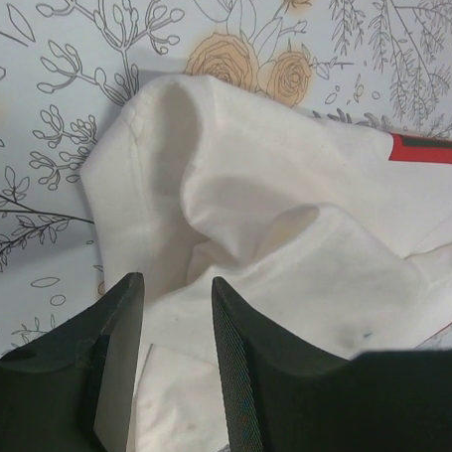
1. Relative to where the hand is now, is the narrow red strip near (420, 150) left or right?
right
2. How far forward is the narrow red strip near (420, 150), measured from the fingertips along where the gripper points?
11.6 cm
